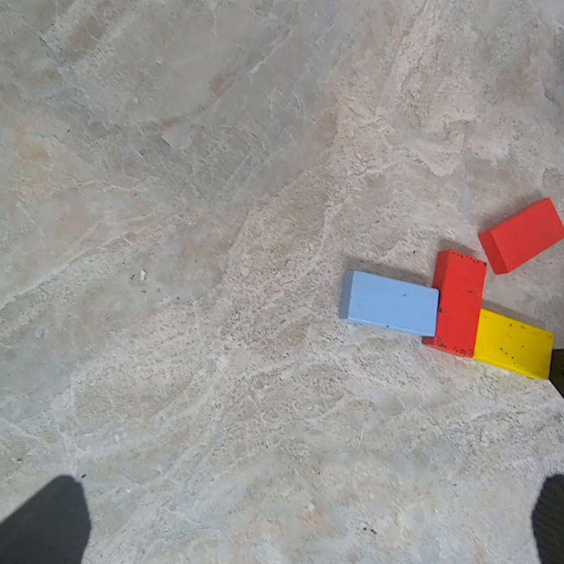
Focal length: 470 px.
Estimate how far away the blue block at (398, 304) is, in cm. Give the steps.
Real size: about 6.2 cm
Edges: (342, 293), (437, 313)
Size in the image = sqrt((437 - 342)^2 + (313 - 293)^2) = 97 px
Distance = focal length * real size / size in the image = 470 * 6.2 / 97 = 30.0 cm
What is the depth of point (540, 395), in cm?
31.7
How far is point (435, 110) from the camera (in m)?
0.330
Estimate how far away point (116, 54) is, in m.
0.273
